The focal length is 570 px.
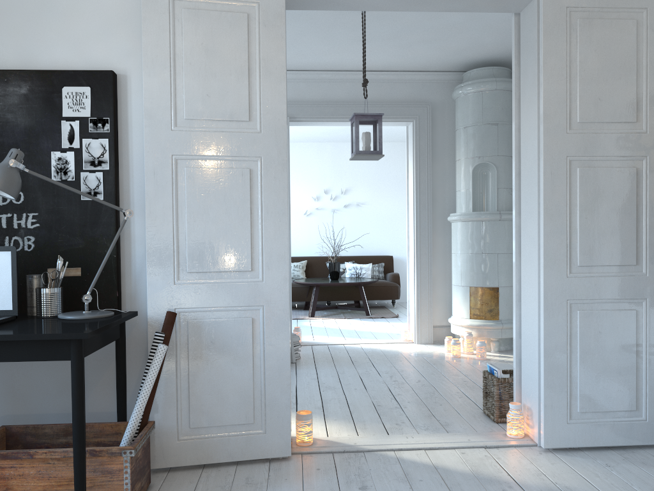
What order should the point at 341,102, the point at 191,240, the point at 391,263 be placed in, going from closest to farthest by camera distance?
the point at 191,240, the point at 341,102, the point at 391,263

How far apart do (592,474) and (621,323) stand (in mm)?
766

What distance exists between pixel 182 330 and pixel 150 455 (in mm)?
599

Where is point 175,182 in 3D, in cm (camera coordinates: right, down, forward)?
(-71, -34, 265)

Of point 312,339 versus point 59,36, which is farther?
point 312,339

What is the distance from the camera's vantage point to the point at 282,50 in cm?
274

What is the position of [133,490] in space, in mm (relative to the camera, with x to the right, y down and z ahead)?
(-770, 932, 2257)

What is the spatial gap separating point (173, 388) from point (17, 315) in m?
0.74

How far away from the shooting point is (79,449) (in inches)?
81.8

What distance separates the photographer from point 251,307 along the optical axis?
2.73 metres

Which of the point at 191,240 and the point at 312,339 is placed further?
the point at 312,339

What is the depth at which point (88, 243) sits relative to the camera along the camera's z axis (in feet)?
8.93

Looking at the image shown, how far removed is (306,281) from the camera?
833 centimetres

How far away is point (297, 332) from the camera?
5965 millimetres

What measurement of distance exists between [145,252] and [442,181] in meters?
3.87

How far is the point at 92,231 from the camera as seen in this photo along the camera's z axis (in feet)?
8.93

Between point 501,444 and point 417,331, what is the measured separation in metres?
2.97

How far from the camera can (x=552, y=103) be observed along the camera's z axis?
2816 mm

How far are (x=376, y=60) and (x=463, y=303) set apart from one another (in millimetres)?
2496

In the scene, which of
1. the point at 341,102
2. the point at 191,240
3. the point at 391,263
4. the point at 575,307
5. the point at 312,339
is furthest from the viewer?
the point at 391,263

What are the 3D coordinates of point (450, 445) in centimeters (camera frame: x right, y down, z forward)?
(64, 98, 295)

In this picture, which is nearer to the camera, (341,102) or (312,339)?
(341,102)

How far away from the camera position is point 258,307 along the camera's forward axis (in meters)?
2.74
